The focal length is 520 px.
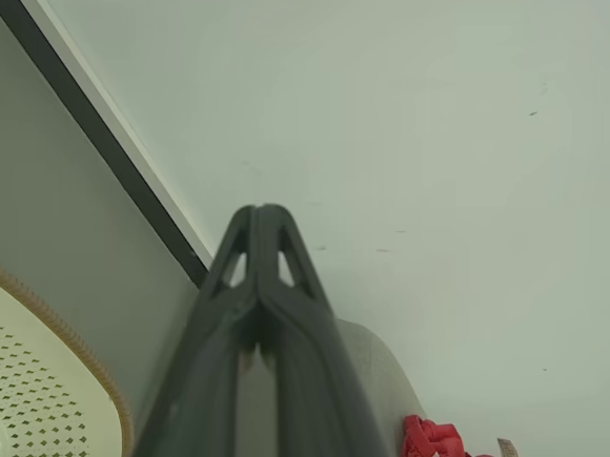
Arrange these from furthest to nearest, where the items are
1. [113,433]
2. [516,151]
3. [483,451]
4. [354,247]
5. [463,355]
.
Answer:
[483,451] → [463,355] → [354,247] → [516,151] → [113,433]

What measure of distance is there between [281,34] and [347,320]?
20.61 inches

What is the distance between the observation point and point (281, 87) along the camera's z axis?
64.6 cm

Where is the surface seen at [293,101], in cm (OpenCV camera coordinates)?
(-1.3, -16.6, 65.7)

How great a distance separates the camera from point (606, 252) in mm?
790

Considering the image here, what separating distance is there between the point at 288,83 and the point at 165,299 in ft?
1.36

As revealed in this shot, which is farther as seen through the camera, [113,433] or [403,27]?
[403,27]

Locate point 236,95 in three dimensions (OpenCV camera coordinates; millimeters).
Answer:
(-89, -176, 654)

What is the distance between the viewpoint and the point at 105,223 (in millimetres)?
734

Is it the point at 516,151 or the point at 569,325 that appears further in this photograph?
the point at 569,325

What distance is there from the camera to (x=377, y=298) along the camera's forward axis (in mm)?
888

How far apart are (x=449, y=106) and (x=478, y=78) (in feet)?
0.15

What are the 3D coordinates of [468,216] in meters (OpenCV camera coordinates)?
(0.239, -0.018, 0.765)

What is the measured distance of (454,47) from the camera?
0.60m

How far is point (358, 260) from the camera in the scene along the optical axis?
32.79 inches

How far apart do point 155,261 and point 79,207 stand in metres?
0.17

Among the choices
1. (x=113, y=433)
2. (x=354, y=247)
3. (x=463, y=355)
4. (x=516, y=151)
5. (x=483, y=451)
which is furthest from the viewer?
(x=483, y=451)

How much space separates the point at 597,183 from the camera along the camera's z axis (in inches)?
28.08

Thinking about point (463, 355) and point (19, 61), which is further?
point (463, 355)

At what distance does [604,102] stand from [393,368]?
17.63 inches

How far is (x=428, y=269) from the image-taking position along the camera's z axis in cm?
83.6

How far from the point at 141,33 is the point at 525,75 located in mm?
470

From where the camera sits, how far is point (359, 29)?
59.3 cm
